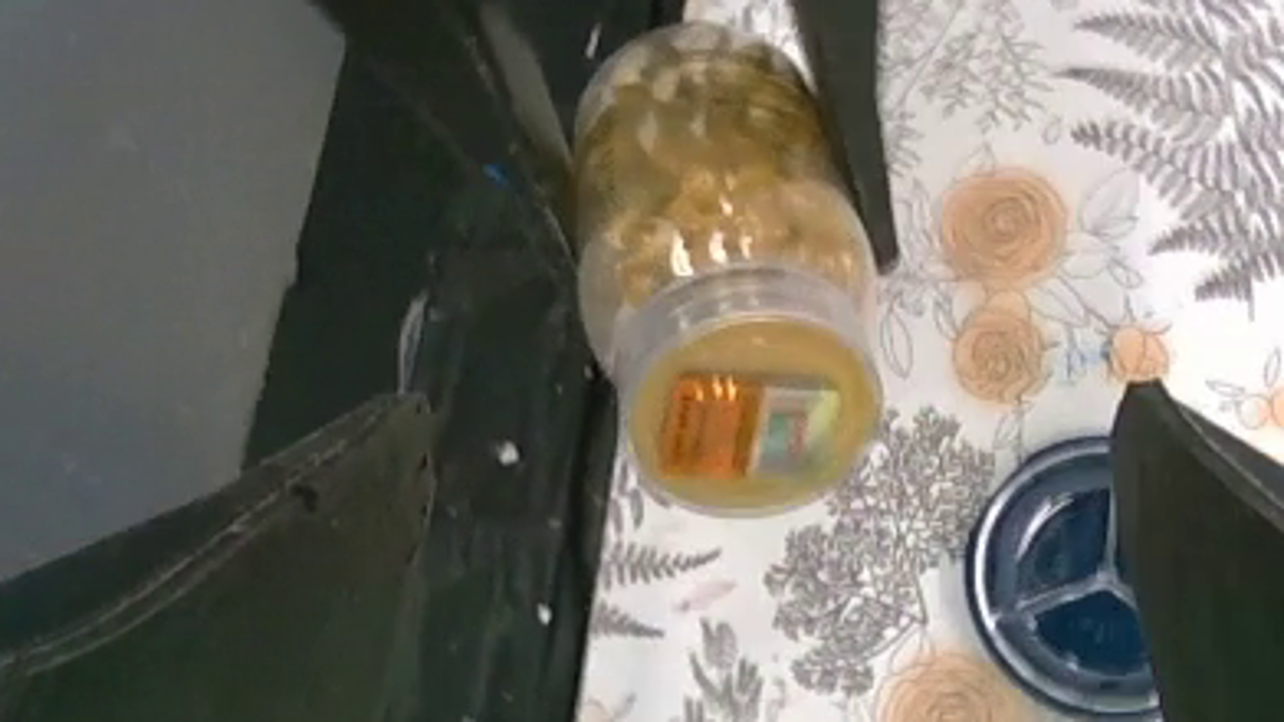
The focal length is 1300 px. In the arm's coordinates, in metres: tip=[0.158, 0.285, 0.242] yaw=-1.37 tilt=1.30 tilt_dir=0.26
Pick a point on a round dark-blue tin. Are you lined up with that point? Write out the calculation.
Round dark-blue tin: pixel (1052, 602)
Where the gripper would land if lowered vertically: (967, 658)
Offset right in the picture ≈ 0.024 m
Offset up in the picture ≈ 0.013 m
Picture right, in the arm's axes = (cos(yaw), sin(yaw)) = (cos(-1.37), sin(-1.37)) = (0.199, -0.980)
Picture up, in the arm's axes = (-sin(yaw), cos(yaw)) = (0.980, 0.199)
Move = offset right × picture right + offset up × picture up = 0.024 × (0.199, -0.980) + 0.013 × (0.980, 0.199) = (0.018, -0.021) m
Goal = tip + move = (0.158, 0.285) + (0.018, -0.021) = (0.176, 0.264) m
Distance to move = √(0.018² + (-0.021)²) = 0.028 m
Lined up (within 0.02 m)? 0.028 ≥ 0.02, so no
